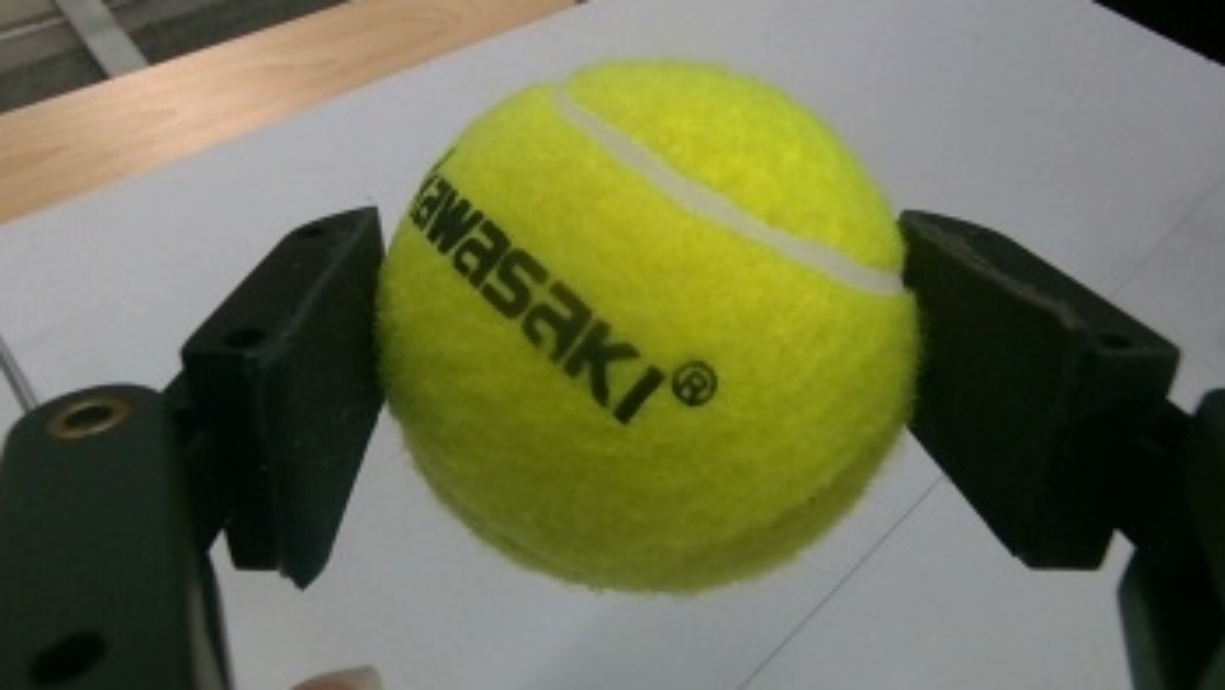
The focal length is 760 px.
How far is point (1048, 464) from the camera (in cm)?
8.0
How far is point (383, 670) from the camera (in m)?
0.21
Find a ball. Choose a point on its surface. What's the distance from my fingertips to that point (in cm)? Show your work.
Where the fingertips would meet: at (621, 296), depth ≈ 10.8 cm
Ball: at (649, 320), depth ≈ 8.2 cm
Ahead = object depth − fingertip depth = 8.2 − 10.8 = -2.6 cm
Right of the fingertips ≈ 0.2 cm
Down from the fingertips ≈ 0.4 cm
Straight-line distance = √(ahead² + right² + down²) = √((-2.6)² + 0.2² + 0.4²) = 2.6 cm
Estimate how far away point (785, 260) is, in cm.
8.5
